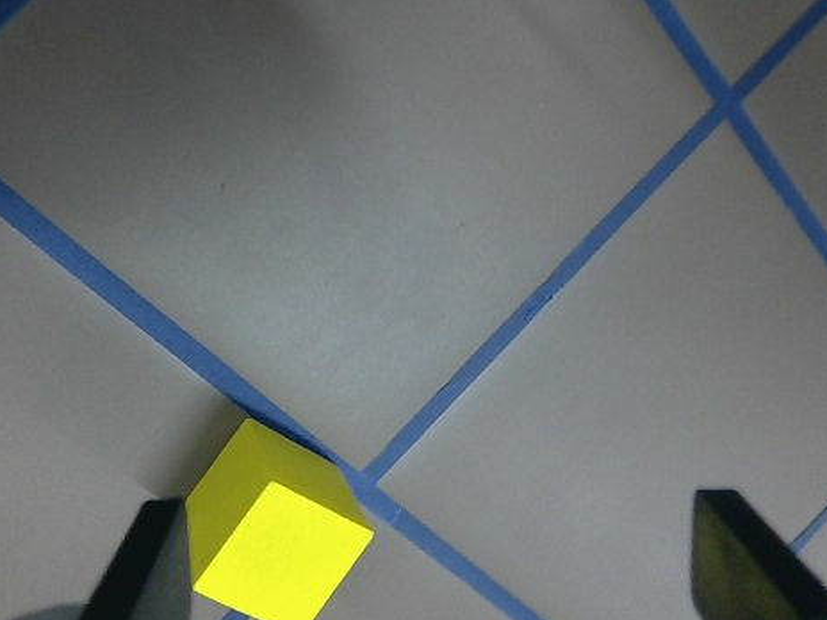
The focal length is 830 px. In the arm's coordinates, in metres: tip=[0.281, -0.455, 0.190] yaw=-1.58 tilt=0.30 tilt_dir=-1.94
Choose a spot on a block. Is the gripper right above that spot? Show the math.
Block: at (280, 531)
Spot straight below the gripper: (275, 263)
Offset right in the picture ~ -0.010 m
Offset up in the picture ~ -0.090 m
Picture right, in the arm's axes = (cos(yaw), sin(yaw)) = (cos(-1.58), sin(-1.58)) = (-0.009, -1.000)
Picture up, in the arm's axes = (-sin(yaw), cos(yaw)) = (1.000, -0.009)
Move = offset right * picture right + offset up * picture up = -0.010 * (-0.009, -1.000) + (-0.090) * (1.000, -0.009) = (-0.090, 0.011) m
Goal = tip + move = (0.281, -0.455) + (-0.090, 0.011) = (0.191, -0.444) m
Distance to move = sqrt((-0.090)**2 + 0.011**2) = 0.091 m
Lined up (within 0.02 m)? 0.091 >= 0.02, so no
